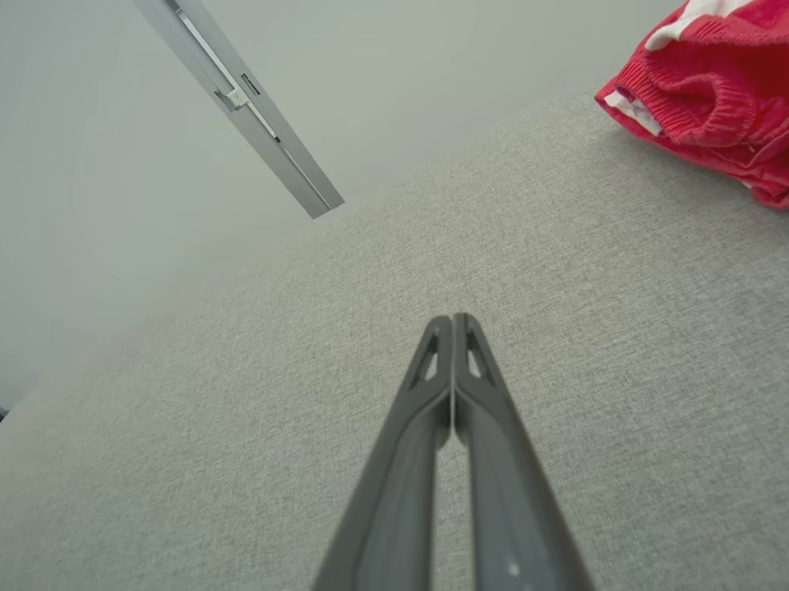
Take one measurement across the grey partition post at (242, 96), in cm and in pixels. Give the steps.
True span ≈ 7.7 cm
Endpoints: (224, 112), (260, 83)
Span in pixels = √((260 - 224)² + (112 - 83)²) = 46 px
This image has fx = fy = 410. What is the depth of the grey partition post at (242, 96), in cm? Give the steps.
Distance from the camera = focal length · true span / span in pixels = 410 · 7.7 / 46 = 68.6 cm
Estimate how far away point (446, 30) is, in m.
0.620
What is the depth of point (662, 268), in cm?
18.4
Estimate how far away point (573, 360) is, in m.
0.173
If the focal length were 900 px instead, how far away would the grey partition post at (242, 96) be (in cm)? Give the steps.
Distance from the camera = focal length · true span / span in pixels = 900 · 7.7 / 46 = 150.7 cm
